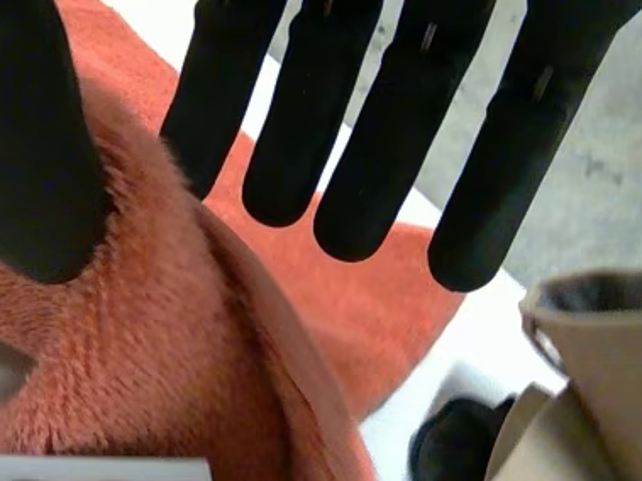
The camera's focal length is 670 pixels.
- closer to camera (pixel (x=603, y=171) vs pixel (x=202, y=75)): Pixel (x=202, y=75)
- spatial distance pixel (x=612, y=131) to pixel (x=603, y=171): 3.1 cm
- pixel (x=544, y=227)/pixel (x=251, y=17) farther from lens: Pixel (x=544, y=227)
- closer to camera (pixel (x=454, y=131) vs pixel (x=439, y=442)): Pixel (x=439, y=442)
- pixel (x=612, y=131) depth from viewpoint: 53.3 cm
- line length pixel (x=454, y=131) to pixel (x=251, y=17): 45.6 cm
